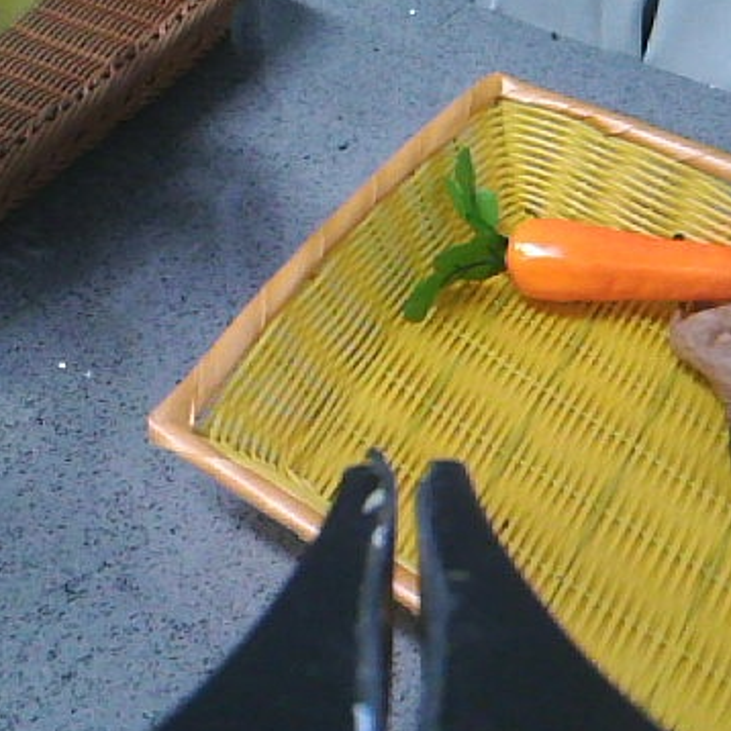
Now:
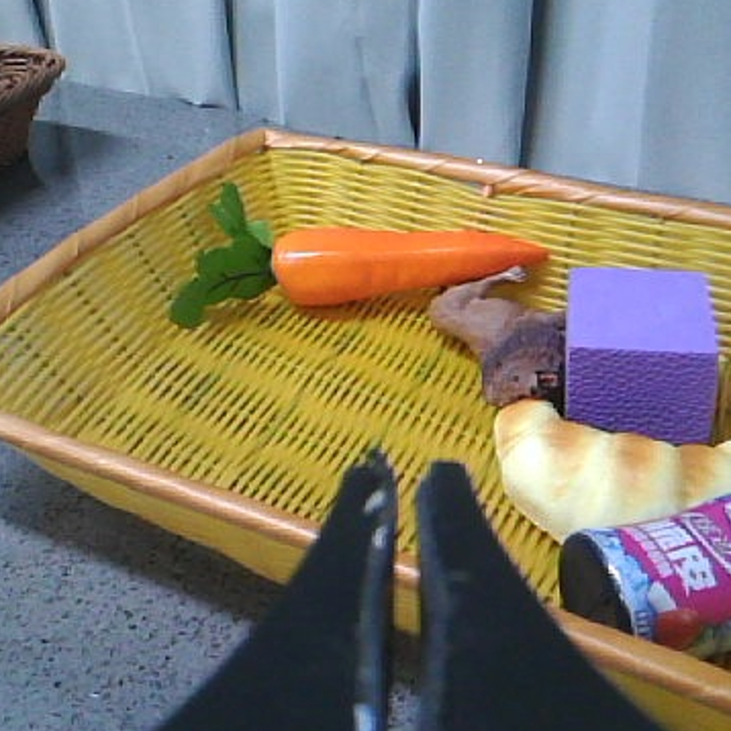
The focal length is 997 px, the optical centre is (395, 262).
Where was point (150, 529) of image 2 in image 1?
hidden
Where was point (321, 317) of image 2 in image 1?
[549, 311]
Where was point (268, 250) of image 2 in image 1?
[504, 240]
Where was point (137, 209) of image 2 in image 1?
[377, 192]
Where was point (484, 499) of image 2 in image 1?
[724, 581]
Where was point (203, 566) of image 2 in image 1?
hidden
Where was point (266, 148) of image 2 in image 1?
[501, 98]
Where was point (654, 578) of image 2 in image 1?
out of view
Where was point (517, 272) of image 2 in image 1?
out of view
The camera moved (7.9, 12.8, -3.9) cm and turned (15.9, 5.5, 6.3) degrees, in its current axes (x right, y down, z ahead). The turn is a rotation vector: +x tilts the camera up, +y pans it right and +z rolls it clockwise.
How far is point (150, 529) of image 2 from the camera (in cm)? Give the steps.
Match in image 1: hidden, so can't triangulate
Depth ≈ 40.0 cm
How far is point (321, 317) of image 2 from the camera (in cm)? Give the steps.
Match in image 1: (549, 311)
Lens distortion: small
Corrected for the turn = (549, 311) rotated by (-15.9, -5.5, -6.3) degrees = (477, 584)
Disparity in y = 584 - 317 = 267 px
Pixels from centre = 584 - 262 = 322 px
Depth = (focal length × move down - pixels from centre × move ahead) / disparity = (997 × 12.8 - 322 × (-3.9)) / 267 = (12761.6 - (-1255.8)) / 267 = 14017.4 / 267 = 52.5 cm
